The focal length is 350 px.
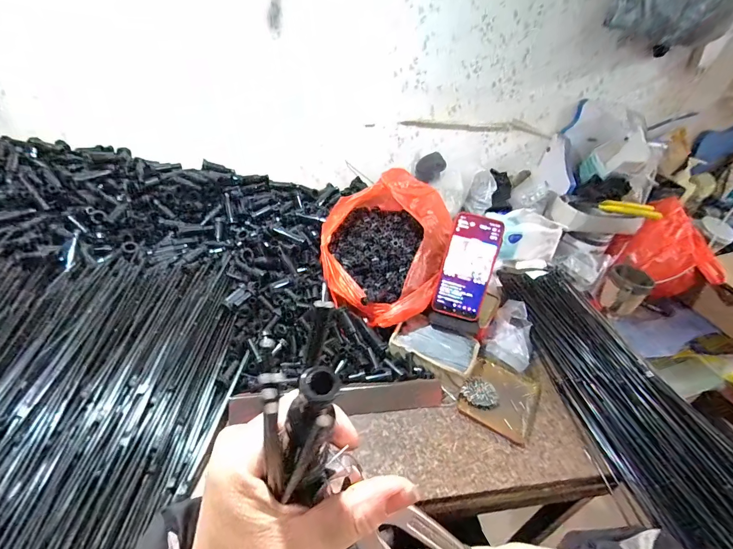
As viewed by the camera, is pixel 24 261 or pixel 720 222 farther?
pixel 720 222

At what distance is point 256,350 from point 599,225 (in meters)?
0.785

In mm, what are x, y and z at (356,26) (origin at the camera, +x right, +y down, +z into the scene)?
(-19, -483, 689)

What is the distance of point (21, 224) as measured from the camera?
1.877 feet

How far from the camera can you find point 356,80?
0.751 meters

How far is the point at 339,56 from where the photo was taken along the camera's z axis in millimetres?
719

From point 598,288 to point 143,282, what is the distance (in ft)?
2.996

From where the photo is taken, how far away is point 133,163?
71.0cm

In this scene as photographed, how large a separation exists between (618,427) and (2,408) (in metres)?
0.745

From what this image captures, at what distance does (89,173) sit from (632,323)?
1.216 m

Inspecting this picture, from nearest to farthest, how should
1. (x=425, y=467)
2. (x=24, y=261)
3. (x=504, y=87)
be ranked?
(x=425, y=467)
(x=24, y=261)
(x=504, y=87)

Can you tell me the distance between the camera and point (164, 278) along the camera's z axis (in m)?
0.547

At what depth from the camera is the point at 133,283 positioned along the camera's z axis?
0.528 m

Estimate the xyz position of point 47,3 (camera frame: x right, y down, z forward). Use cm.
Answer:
(-54.9, -46.6, 61.0)

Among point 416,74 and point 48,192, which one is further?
point 416,74

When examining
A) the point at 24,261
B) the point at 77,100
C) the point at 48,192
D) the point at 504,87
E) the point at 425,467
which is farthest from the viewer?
the point at 504,87

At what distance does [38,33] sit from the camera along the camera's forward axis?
0.626 metres

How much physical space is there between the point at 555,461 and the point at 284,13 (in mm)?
841

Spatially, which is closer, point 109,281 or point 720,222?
point 109,281

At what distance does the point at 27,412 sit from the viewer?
1.245 feet

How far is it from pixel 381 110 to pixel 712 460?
2.608ft

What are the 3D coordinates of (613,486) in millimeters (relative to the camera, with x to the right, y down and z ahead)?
(319, 274, 457)

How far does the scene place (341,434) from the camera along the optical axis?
18.5cm
